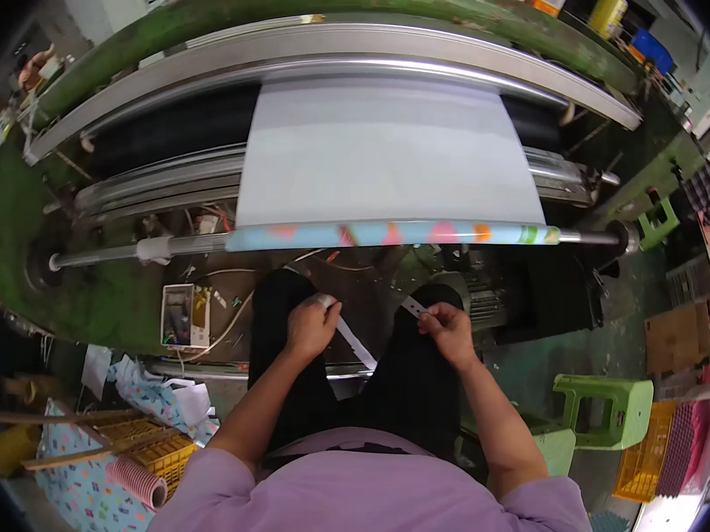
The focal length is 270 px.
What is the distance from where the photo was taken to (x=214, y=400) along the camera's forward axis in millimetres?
947

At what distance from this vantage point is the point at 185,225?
3.126ft

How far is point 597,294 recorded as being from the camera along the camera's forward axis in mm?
443

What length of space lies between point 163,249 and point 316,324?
0.833 ft

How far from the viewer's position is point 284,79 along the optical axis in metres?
0.393

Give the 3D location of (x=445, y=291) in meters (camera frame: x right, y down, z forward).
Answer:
(0.185, 0.052, 0.540)

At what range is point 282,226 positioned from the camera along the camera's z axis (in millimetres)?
309

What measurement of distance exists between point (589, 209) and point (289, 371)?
0.704m

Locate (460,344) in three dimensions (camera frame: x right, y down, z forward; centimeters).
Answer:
(16.1, 12.1, 38.6)

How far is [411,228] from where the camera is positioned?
317mm

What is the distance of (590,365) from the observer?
964 mm

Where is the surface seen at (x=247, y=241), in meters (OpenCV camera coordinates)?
(-0.128, -0.029, 0.308)

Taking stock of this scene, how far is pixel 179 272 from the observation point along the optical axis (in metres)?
0.928

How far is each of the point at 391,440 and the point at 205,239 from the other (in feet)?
1.221

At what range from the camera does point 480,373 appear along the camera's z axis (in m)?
0.356

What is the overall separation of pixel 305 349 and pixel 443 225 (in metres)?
0.267
